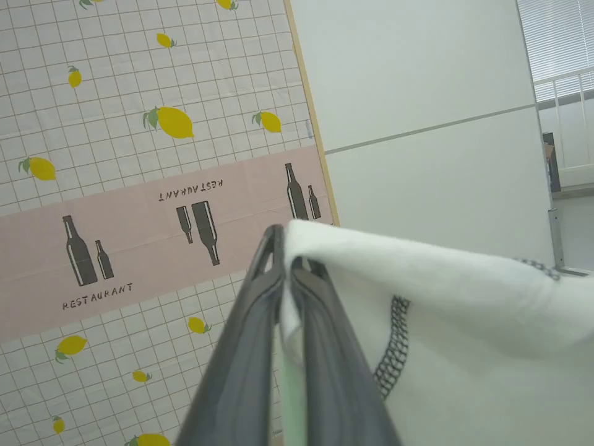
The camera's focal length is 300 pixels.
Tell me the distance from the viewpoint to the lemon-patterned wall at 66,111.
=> 67.7 cm.
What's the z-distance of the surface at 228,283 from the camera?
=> 85.4 cm.
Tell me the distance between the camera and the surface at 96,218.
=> 72.4 cm.
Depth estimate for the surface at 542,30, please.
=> 274.1 cm.
